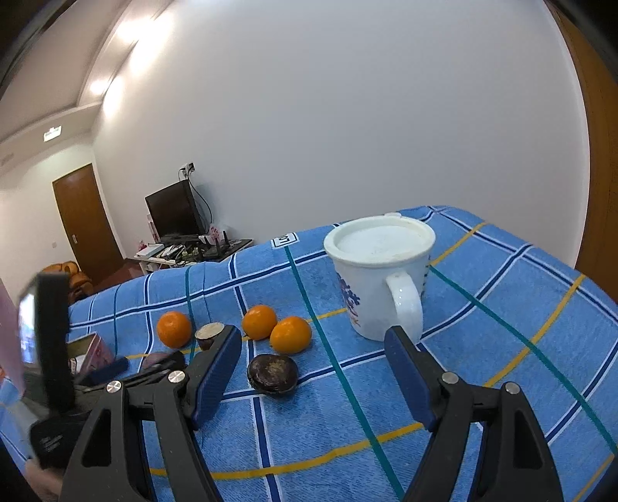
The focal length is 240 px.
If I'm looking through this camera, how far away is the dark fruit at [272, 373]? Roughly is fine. about 18 cm
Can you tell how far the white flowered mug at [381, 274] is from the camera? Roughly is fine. about 17 cm
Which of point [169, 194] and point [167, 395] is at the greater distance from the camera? point [169, 194]
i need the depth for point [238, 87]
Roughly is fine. about 107 cm
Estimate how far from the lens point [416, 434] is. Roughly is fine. about 12 cm
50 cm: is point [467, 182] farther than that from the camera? yep
